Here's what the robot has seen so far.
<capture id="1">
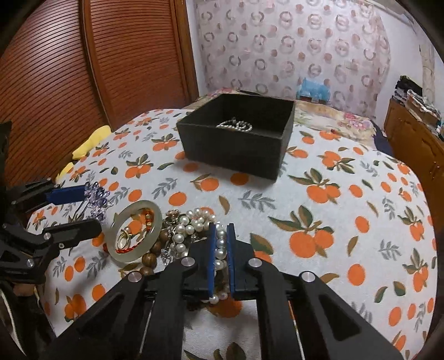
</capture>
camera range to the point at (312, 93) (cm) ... 147.9
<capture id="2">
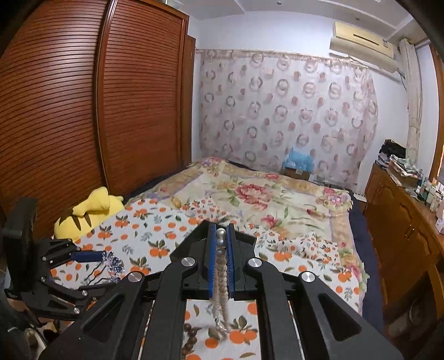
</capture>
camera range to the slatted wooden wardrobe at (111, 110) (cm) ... 74.3
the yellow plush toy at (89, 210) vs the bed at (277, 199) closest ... yellow plush toy
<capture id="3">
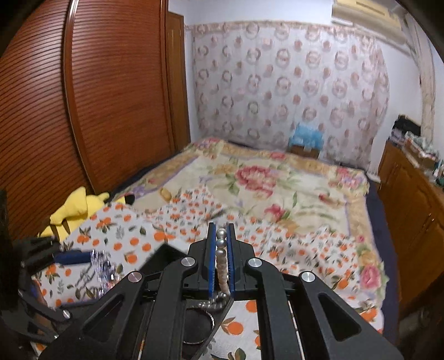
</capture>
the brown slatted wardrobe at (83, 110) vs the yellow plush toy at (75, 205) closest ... yellow plush toy
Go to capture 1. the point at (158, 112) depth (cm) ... 40.5
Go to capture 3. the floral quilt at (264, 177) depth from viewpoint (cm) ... 101.0
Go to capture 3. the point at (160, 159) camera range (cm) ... 122.3
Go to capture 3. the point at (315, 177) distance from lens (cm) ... 99.9
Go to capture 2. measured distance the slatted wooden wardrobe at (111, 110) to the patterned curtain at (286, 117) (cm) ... 178.9
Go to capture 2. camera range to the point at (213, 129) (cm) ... 225.8
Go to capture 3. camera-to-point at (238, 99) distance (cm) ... 180.0
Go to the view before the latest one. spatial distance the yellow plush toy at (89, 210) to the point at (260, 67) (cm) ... 215.7
